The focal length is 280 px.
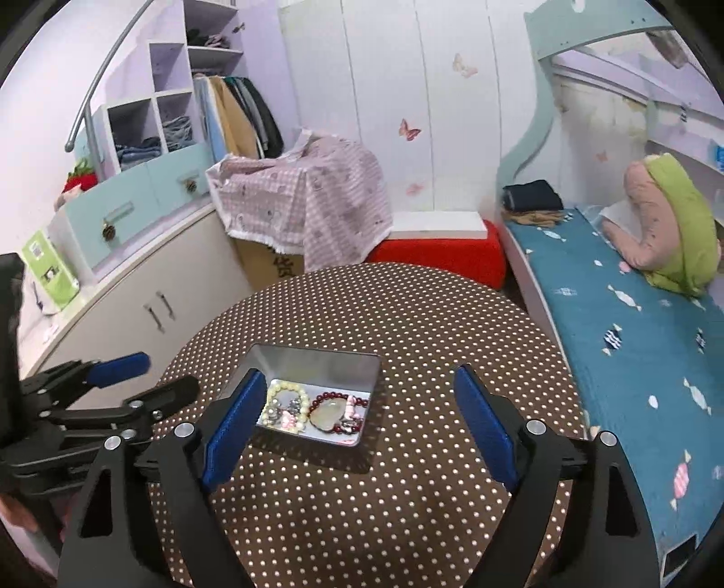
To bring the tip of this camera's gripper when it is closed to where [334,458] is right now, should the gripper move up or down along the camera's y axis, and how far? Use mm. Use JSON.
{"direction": "down", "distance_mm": 97}

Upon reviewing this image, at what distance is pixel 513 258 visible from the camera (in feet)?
3.894

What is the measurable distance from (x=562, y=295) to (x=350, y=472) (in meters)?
0.916

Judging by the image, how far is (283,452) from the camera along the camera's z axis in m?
0.242

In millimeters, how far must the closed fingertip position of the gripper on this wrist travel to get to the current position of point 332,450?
108

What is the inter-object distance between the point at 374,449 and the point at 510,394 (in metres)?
0.158

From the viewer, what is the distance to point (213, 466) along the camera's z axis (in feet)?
0.203

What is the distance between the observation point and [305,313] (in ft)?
1.441

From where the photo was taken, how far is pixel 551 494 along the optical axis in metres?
0.043

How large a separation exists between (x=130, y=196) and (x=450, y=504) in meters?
1.172

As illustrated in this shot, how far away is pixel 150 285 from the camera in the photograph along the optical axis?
761mm

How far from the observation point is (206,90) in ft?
2.877

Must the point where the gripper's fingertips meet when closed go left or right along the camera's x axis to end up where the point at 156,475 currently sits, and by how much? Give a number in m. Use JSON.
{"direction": "left", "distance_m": 0.060}

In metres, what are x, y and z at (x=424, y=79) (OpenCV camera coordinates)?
(0.365, -1.196, 1.129)

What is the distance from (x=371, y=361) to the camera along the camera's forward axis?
263 millimetres

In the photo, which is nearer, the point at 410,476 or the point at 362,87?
the point at 410,476

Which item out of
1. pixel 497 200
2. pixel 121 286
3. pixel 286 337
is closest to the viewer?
pixel 286 337

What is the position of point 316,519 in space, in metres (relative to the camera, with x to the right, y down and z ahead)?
(-0.036, 0.195, 0.194)

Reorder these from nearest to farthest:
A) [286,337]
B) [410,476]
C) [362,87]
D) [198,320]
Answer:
1. [410,476]
2. [286,337]
3. [198,320]
4. [362,87]

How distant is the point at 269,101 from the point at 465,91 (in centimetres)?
111.4

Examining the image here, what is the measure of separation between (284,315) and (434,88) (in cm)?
147.0

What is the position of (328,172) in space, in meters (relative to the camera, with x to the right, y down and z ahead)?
(-0.110, -0.502, 1.003)

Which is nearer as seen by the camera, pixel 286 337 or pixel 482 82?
pixel 286 337

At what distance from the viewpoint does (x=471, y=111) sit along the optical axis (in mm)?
1175

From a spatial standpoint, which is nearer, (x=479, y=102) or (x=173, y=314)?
(x=173, y=314)

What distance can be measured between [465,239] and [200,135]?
4.618ft

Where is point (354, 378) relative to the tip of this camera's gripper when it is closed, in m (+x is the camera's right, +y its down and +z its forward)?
(-0.004, 0.045, 0.159)
